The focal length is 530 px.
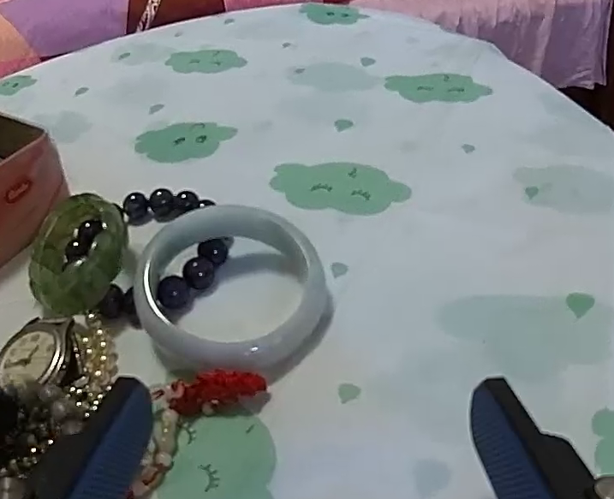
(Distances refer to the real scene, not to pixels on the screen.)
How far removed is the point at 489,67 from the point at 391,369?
0.258m

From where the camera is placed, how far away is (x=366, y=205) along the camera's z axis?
0.809 feet

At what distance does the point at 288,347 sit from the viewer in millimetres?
180

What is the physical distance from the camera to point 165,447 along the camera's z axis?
15.8 centimetres

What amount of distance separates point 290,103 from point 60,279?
7.58 inches

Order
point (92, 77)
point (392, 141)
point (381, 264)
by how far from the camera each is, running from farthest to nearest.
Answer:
point (92, 77)
point (392, 141)
point (381, 264)

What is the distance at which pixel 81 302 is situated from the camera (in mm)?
191

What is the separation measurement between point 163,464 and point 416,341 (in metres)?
0.097

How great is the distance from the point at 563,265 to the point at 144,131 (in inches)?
10.11

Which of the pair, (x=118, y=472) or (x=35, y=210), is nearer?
(x=118, y=472)

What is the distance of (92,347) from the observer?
0.183m

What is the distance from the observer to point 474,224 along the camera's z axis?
22.7 cm

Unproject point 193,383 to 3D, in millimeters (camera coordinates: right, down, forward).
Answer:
(-37, 44, 168)

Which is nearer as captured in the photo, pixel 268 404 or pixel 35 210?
pixel 268 404

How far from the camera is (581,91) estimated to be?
1304 millimetres

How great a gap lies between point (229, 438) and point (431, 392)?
0.222 feet

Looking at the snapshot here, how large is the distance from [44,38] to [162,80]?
1.891 ft

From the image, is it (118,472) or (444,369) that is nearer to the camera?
(118,472)

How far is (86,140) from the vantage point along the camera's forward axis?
32.1 cm

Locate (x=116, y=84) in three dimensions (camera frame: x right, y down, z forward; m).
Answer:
(-0.149, -0.130, 0.379)

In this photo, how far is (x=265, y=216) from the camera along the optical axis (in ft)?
0.700

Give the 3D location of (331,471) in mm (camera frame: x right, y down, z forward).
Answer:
(8, 67, 148)

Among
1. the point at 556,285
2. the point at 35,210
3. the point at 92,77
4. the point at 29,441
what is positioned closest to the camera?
the point at 29,441
